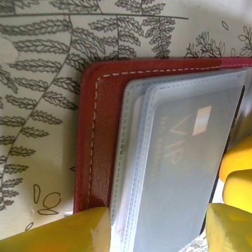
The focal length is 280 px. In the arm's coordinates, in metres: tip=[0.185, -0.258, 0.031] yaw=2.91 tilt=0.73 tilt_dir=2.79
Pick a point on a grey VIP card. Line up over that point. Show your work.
Grey VIP card: at (187, 152)
Spot straight below the gripper: (143, 204)
Gap right in the image ≈ 0.022 m
Gap up in the image ≈ 0.011 m
Image right, in the arm's axes = (cos(yaw), sin(yaw)) = (cos(2.91), sin(2.91)) = (-0.973, 0.230)
Image up, in the arm's axes = (-sin(yaw), cos(yaw)) = (-0.230, -0.973)
Move = gap right * image right + gap up * image up = 0.022 * (-0.973, 0.230) + 0.011 * (-0.230, -0.973) = (-0.024, -0.006) m
New position = tip + move = (0.185, -0.258) + (-0.024, -0.006) = (0.161, -0.264) m
Distance to move = sqrt((-0.024)^2 + (-0.006)^2) = 0.025 m
Lined up to begin with (within 0.02 m)? 0.025 >= 0.02, so no
